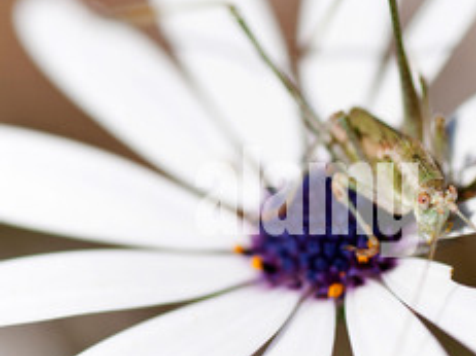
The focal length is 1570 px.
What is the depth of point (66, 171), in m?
0.129
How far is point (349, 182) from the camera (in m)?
0.122
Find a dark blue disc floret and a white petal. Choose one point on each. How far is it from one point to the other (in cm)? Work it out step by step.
Dark blue disc floret: pixel (316, 241), depth ≈ 12.5 cm
White petal: pixel (217, 36), depth ≈ 14.4 cm
Difference across the image ≈ 2.1 cm
Depth difference = 14.4 - 12.5 = 1.9 cm
Total distance = √(difference across the image² + depth difference²) = √(2.1² + 1.9²) = 2.8 cm
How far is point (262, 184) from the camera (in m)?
0.136
